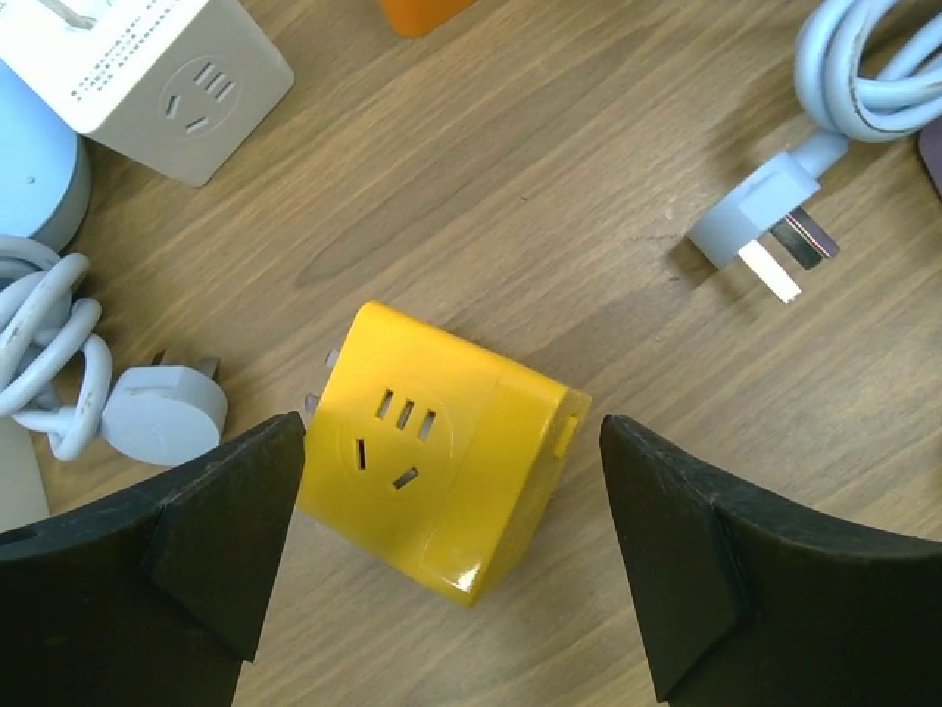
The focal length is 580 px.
How far away is the white cube socket from the hand's fingertips? Answer in a sentence. -> Distance is 13.0 cm.
Is the white round plug at (170, 413) further left than the gripper is? -> yep
Q: lateral offset of the yellow plastic cube adapter from the end effector's fingertips. Tell me briefly. -> Something like 0.2 cm left.
How should I move, left or right, to get my gripper in line with the pale blue three-pin plug at (752, 208)? Tell me briefly. -> Right, no doubt.
Measured only along the gripper's pointing direction, how far away from the fingertips is the pale blue three-pin plug at (752, 208)? Tell me briefly. -> Roughly 5.4 cm ahead of the tips.
